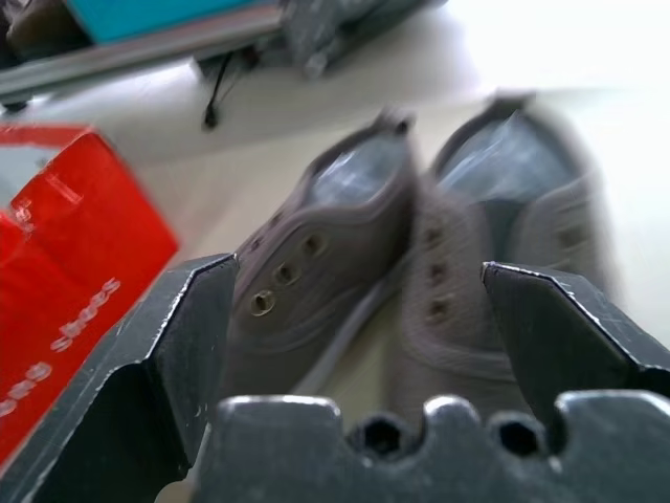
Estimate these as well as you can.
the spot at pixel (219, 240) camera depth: 9.4 inches
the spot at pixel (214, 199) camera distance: 11.0 inches
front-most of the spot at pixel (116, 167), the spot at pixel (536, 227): The spot at pixel (536, 227)
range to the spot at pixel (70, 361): 7.8 inches
